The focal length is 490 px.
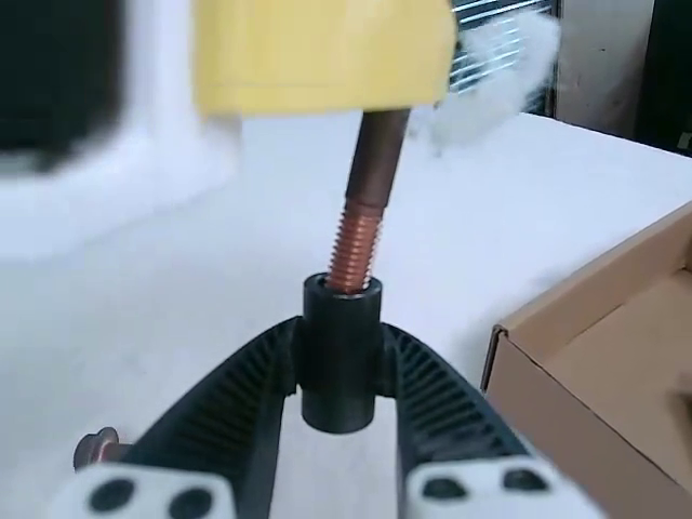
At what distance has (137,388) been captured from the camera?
0.743 feet

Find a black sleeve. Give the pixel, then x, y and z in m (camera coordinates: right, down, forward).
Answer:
[340, 366], at (-0.003, 0.026, 0.119)

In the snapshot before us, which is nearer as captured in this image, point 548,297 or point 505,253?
point 548,297

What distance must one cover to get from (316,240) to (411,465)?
0.240 metres

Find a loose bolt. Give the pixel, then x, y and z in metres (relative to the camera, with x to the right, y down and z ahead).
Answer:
(97, 447), at (-0.097, 0.071, 0.185)

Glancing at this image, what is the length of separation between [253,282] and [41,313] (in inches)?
4.52

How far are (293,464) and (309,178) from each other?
236 millimetres

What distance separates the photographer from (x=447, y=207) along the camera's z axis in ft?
1.129

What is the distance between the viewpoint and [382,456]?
19.7 cm

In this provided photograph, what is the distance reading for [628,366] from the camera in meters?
0.227

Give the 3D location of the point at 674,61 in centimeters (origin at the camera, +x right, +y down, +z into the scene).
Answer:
(99.1, -61.6, 150.9)

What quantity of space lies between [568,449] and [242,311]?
0.551 feet

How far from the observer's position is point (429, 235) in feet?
1.041

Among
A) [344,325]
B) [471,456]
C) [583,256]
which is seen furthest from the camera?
[583,256]

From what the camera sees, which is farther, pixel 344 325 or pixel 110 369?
pixel 110 369

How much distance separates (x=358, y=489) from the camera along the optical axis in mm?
186

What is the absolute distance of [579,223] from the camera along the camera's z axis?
324 millimetres

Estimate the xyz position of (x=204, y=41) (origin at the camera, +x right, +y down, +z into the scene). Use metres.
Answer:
(-0.020, -0.030, 0.067)

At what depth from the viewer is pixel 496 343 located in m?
0.192
